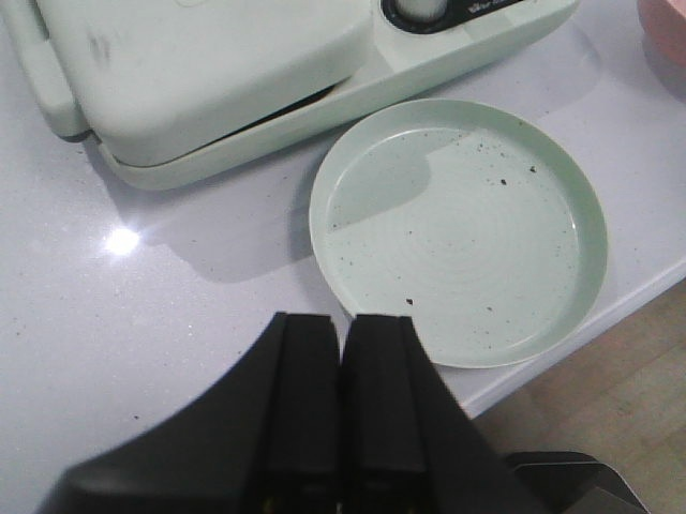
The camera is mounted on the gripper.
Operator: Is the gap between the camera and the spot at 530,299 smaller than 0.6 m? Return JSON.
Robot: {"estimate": true}
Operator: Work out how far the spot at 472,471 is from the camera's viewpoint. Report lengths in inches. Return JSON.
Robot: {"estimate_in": 2.8}
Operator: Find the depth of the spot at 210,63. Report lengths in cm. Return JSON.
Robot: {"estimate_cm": 26.9}
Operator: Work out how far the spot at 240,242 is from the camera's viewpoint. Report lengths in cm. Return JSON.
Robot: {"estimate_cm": 33.8}
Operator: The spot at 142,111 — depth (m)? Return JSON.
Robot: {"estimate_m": 0.262}
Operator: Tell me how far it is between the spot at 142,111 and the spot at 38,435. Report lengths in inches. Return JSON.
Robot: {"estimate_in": 7.1}
